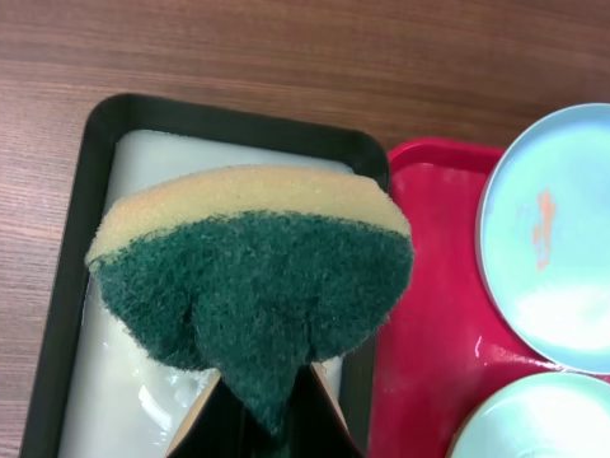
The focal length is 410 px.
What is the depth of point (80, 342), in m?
0.258
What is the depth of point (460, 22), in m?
0.327
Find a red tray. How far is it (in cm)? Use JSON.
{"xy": [453, 355], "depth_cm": 28.4}
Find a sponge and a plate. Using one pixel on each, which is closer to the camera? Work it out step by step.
Sponge: at (249, 260), depth ≈ 6.5 cm
Plate: at (577, 227), depth ≈ 29.7 cm
Comparison: 6.5 < 29.7
Answer: sponge
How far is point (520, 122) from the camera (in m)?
0.320
